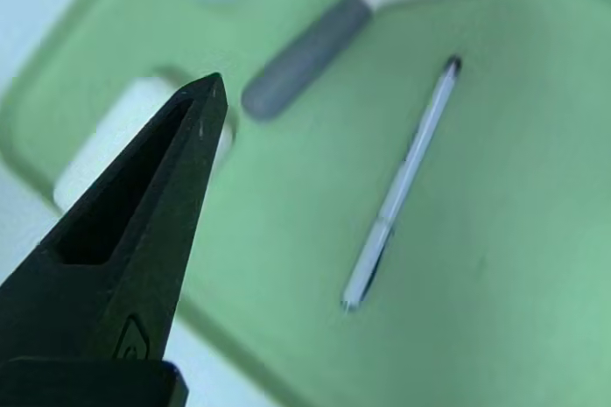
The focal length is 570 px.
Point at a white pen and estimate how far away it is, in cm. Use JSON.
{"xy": [362, 275], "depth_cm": 28.8}
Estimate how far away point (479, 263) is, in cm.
28.5
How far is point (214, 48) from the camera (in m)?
0.318
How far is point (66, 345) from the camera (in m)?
0.066
